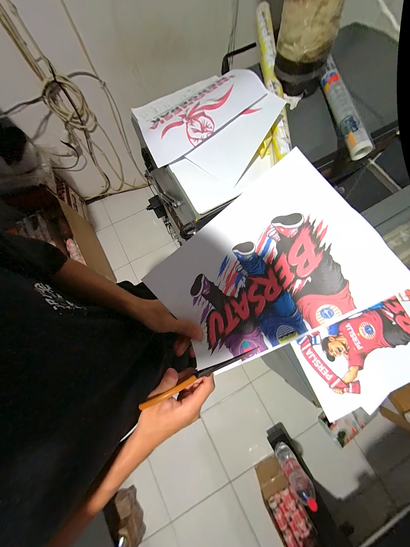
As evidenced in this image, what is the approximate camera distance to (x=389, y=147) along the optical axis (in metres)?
0.68

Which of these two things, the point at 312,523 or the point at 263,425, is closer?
the point at 312,523

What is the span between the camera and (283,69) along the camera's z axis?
0.46 m

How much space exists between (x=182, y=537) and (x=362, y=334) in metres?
1.67

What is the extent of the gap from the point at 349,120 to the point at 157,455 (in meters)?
1.98

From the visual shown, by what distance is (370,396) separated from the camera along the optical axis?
0.28 m

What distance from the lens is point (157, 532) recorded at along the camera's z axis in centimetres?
104.8

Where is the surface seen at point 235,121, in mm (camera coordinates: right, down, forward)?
(73, -361, 425)

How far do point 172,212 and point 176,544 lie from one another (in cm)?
186.8

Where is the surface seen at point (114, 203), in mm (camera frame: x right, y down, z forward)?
(-737, -567, 1450)

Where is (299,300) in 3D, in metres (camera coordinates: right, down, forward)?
(0.126, 0.036, 0.239)

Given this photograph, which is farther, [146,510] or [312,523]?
[146,510]

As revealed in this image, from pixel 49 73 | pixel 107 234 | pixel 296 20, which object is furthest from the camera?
pixel 107 234

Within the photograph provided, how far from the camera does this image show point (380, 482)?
3.481 feet

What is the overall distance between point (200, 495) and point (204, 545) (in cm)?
22.2

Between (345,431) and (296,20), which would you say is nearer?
(296,20)

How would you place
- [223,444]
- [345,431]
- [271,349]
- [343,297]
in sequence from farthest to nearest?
[223,444] > [345,431] > [271,349] > [343,297]

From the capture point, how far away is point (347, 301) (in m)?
0.21

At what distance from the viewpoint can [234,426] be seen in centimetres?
118.2

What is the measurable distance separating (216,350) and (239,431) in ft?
4.21

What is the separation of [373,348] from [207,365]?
27.2cm

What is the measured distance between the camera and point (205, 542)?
1038 mm

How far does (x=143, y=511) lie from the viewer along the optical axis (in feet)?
3.51
